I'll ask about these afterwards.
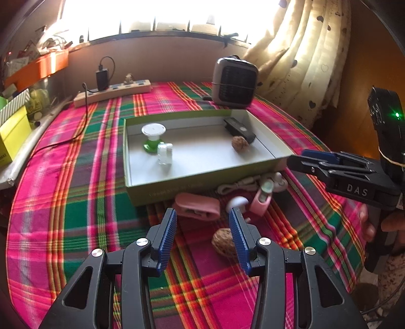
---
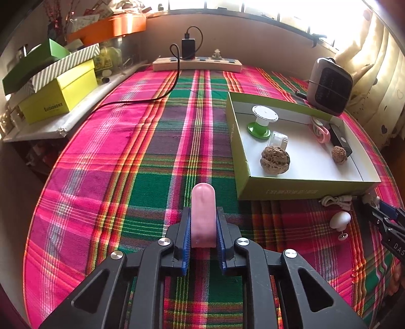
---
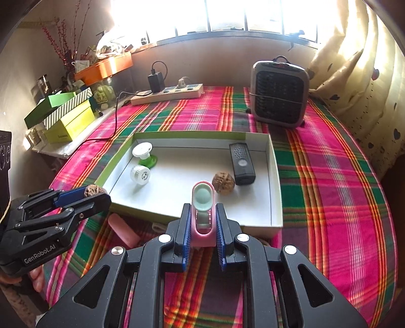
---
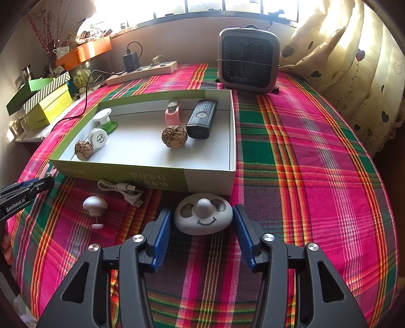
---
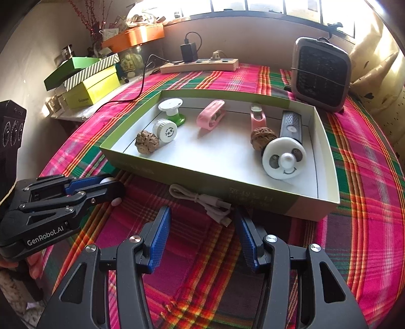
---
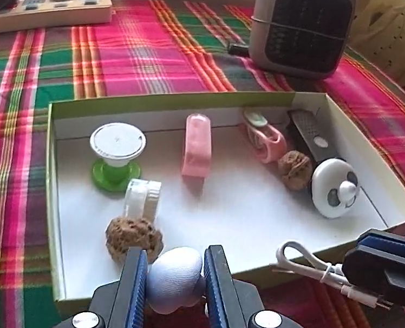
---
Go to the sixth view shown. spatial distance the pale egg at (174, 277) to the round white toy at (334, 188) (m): 0.159
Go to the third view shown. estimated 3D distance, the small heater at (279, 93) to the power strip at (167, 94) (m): 0.340
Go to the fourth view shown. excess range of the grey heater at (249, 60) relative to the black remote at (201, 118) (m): 0.046
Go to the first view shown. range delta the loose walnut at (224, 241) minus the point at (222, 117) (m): -0.168
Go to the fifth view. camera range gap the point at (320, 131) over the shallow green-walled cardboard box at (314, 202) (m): 0.047
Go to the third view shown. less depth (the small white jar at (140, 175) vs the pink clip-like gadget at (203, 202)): pink clip-like gadget
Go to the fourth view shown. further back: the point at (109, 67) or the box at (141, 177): point at (109, 67)
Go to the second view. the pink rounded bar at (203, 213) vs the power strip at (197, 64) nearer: pink rounded bar
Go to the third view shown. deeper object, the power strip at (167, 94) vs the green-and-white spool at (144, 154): power strip
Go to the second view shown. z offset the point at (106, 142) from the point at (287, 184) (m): 0.067
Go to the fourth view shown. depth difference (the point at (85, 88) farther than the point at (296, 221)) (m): 0.349
